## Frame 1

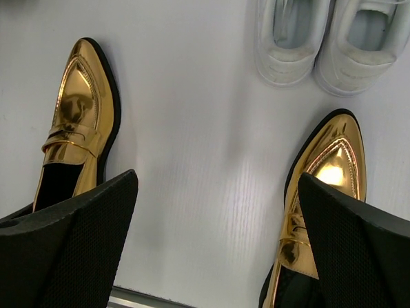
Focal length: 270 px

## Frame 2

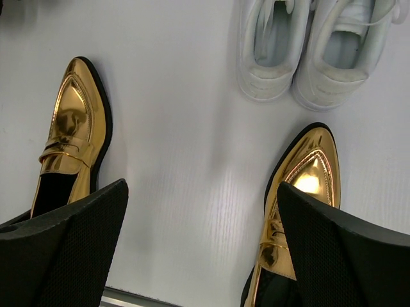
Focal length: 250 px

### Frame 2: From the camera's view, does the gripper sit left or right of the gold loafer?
right

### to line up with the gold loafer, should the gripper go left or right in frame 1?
left

